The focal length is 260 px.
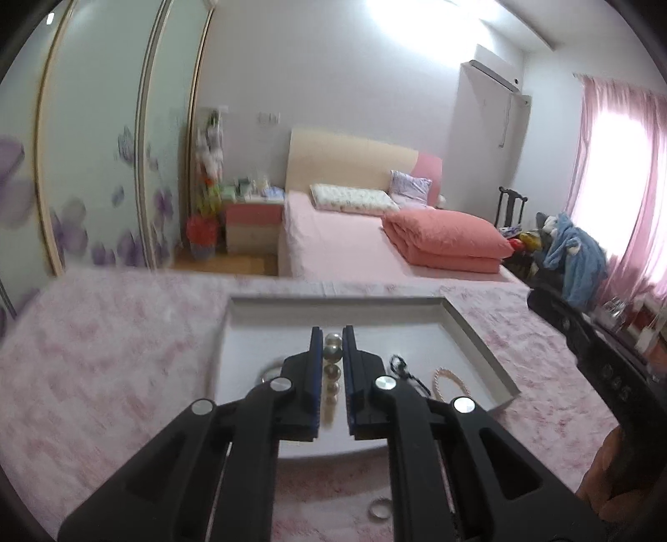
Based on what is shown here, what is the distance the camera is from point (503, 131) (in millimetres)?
2196

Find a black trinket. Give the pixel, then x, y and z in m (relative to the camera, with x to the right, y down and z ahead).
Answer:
(399, 365), at (0.080, 0.110, 0.282)

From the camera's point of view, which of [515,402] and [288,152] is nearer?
[515,402]

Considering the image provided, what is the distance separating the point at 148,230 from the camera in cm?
125.9

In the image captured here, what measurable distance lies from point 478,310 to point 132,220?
1.590 m

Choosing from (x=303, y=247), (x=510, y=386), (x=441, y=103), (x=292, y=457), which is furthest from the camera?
(x=441, y=103)

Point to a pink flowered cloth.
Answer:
[104,355]

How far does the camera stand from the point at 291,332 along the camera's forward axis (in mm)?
314

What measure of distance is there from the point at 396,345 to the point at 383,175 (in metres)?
2.128

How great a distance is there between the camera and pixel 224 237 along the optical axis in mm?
1957

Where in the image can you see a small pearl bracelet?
[450,382]

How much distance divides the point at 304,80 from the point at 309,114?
0.329 m

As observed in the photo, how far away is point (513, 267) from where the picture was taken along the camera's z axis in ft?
6.953

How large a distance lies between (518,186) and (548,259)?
4.589 feet

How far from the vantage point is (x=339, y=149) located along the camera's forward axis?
6.579ft

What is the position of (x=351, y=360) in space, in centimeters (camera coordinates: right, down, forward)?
(0.7, 3.3, 9.1)

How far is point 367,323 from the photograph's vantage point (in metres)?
0.353

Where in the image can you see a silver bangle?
[269, 370]

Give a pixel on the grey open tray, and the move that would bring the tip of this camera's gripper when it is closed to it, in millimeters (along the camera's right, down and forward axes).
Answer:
(471, 333), offset (197, 53, 189)

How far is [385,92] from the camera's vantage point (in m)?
1.857

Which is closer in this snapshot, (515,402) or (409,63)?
(515,402)

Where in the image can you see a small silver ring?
(379, 510)

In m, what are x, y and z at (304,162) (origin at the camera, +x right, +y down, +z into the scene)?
(-0.238, -0.918, 2.001)
